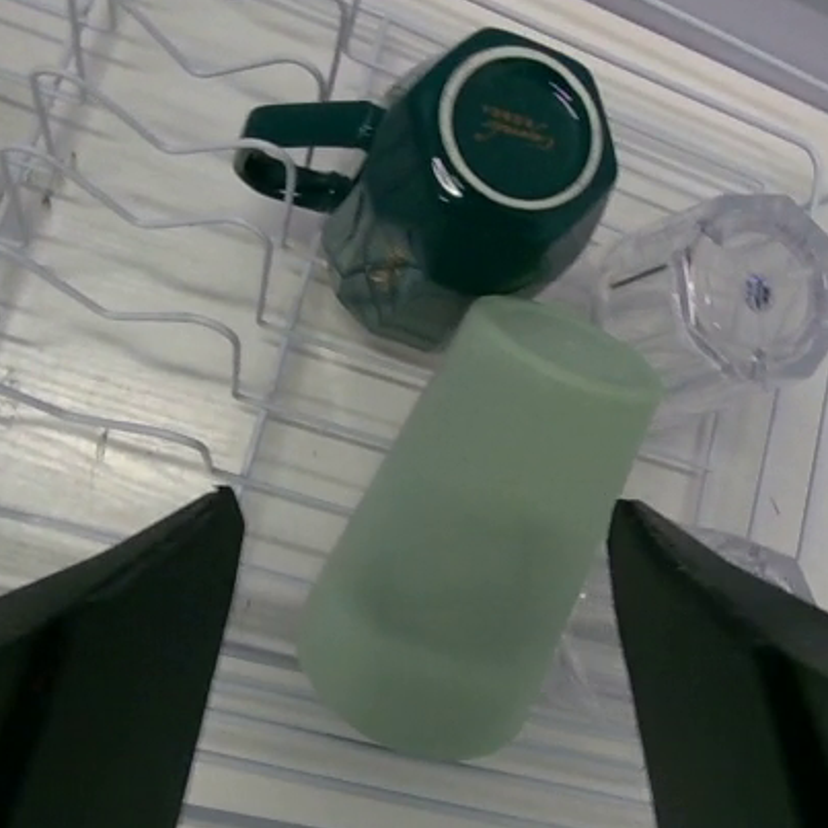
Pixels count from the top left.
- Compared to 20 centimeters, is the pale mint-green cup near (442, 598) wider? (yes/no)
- no
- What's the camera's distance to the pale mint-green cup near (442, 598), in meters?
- It's 0.233 meters away.
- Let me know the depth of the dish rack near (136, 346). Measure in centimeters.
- 31.6 centimeters or so.
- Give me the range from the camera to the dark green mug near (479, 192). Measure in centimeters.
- 21.2 centimeters from the camera.
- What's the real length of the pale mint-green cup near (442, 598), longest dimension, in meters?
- It's 0.142 meters long.
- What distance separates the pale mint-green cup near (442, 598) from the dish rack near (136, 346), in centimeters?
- Close to 16.8 centimeters.
